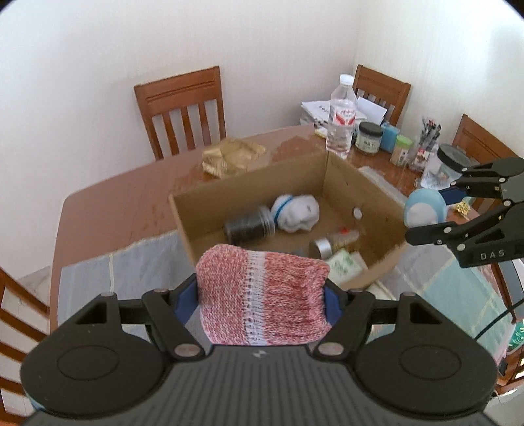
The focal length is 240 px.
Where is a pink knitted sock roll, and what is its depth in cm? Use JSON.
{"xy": [255, 298], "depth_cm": 12.0}
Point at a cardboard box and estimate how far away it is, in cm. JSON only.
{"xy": [200, 210], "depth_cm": 36.5}
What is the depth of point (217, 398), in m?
0.041
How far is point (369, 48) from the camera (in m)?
1.074
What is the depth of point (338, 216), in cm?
44.7
